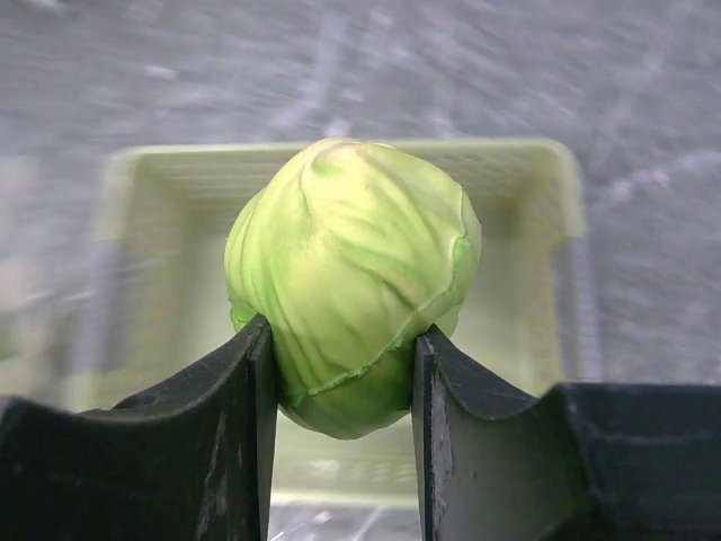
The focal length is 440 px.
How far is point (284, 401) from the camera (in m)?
0.13
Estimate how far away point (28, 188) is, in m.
0.38
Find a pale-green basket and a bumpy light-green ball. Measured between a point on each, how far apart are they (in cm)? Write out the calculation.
Pale-green basket: pixel (518, 152), depth ≈ 29.5 cm
Bumpy light-green ball: pixel (350, 272), depth ≈ 11.5 cm
Difference across the image ≈ 13.1 cm
Depth difference = 29.5 - 11.5 = 18.0 cm
Distance = √(difference across the image² + depth difference²) = √(13.1² + 18.0²) = 22.3 cm
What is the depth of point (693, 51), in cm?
36.9
